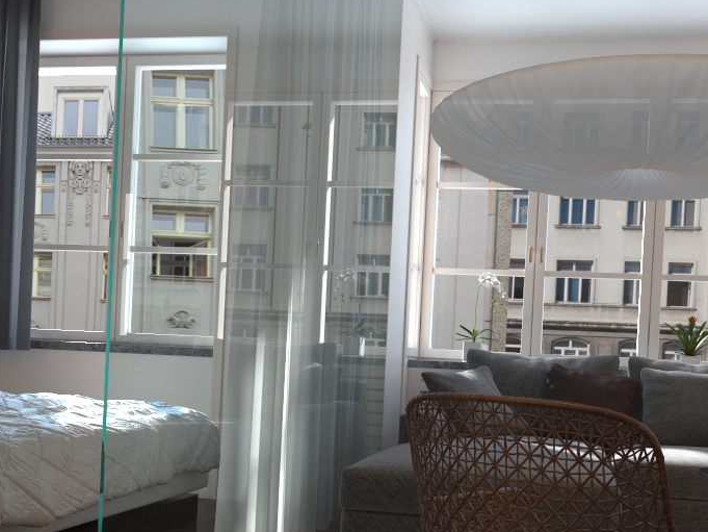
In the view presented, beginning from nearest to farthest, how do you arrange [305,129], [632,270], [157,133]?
[157,133] → [305,129] → [632,270]

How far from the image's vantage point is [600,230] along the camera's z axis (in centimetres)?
6009

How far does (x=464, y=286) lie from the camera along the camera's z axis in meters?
63.1

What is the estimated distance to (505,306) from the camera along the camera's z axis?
6157 centimetres

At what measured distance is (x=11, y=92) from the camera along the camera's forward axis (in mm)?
5273

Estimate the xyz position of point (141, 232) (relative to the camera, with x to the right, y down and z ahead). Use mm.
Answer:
(-483, -73, 2150)

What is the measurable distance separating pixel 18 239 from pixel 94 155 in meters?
0.71

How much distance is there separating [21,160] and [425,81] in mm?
2342

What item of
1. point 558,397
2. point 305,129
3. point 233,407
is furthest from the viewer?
point 558,397

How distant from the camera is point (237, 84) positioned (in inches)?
107

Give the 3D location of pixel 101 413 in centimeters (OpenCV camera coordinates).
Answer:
(-95, 56, 347)

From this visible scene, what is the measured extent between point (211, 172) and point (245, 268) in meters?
0.36

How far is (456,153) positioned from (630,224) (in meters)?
58.5

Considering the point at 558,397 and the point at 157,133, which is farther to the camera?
the point at 558,397

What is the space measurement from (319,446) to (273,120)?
4.27ft

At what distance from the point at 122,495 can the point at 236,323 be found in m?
0.77

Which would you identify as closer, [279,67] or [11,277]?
[279,67]

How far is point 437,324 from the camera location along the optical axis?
63612mm

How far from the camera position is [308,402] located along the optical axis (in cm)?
343

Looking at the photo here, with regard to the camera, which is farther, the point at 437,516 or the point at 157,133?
the point at 157,133

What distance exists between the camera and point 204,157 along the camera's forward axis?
249cm

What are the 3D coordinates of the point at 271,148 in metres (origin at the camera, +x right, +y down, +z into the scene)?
(-0.26, -0.37, 3.01)

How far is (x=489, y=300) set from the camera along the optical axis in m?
62.2
